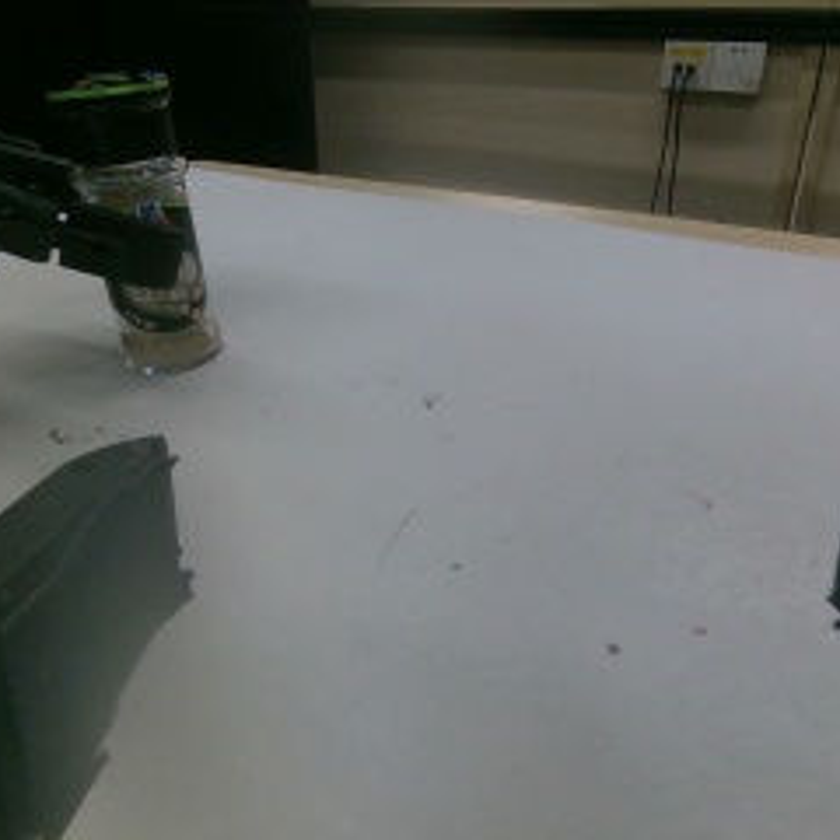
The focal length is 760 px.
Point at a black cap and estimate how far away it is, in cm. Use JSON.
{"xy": [110, 113], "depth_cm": 25.8}
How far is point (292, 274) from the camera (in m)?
0.40
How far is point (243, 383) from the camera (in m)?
0.29
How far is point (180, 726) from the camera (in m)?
0.16
